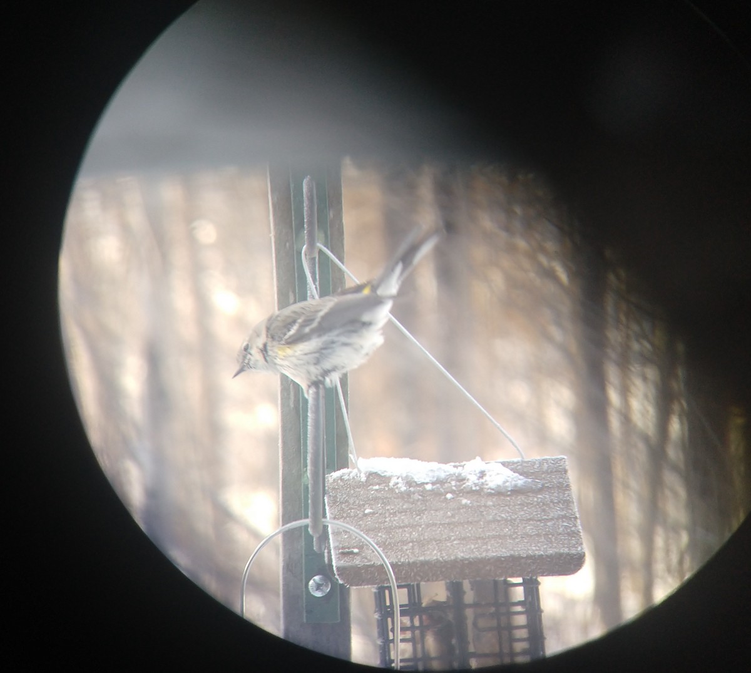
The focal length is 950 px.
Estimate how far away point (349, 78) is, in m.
0.74
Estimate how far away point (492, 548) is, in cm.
56.3
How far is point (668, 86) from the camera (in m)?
0.69
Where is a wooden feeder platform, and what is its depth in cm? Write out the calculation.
Pixel: (454, 521)
Edges: (328, 528), (578, 519)
Apparent size = sqrt((578 - 328)**2 + (528 - 519)**2) = 250 px
Physical size ~ 15.0 cm
Depth = focal length * physical size / apparent size = 950 * 15.0 / 250 = 57.0 cm
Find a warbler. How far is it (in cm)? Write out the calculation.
Pixel: (331, 325)
Edges: (233, 376), (438, 236)
Apparent size = sqrt((438 - 233)**2 + (376 - 236)**2) = 248 px
Physical size ~ 14.9 cm
Depth = focal length * physical size / apparent size = 950 * 14.9 / 248 = 57.1 cm
